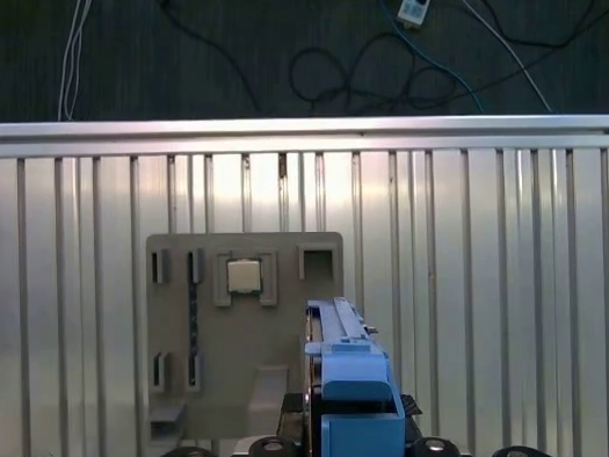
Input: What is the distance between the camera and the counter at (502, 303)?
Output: roughly 49.7 centimetres
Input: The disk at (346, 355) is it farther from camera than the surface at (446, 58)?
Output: no
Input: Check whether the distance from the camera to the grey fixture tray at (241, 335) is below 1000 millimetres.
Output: yes
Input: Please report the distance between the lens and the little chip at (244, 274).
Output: roughly 47.3 centimetres
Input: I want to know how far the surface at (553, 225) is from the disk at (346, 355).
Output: roughly 45.8 centimetres
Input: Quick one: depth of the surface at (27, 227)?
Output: roughly 49.2 centimetres
